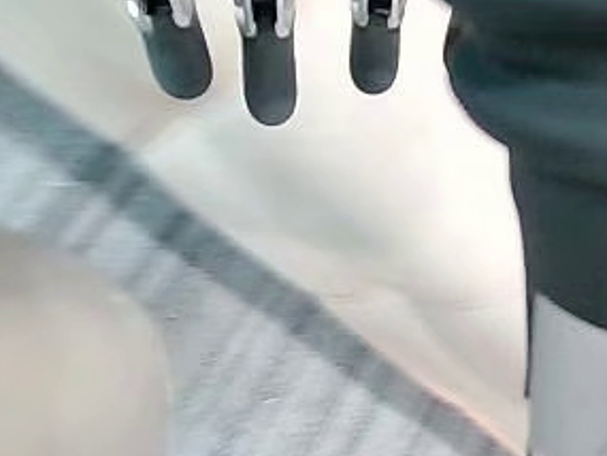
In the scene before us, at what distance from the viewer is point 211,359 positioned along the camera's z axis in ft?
2.01

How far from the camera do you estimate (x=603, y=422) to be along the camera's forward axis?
6.6cm

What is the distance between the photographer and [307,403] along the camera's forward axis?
65.9 centimetres

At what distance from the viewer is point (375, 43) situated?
0.566 ft

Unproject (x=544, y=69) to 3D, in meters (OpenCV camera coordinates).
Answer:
(0.021, -0.014, 0.054)

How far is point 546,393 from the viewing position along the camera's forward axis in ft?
0.23

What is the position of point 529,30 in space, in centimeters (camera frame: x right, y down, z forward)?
(1.9, -1.6, 5.2)

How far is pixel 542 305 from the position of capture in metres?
0.07

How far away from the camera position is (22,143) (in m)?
0.55

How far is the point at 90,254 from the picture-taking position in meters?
0.57

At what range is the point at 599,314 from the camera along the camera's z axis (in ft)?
0.20
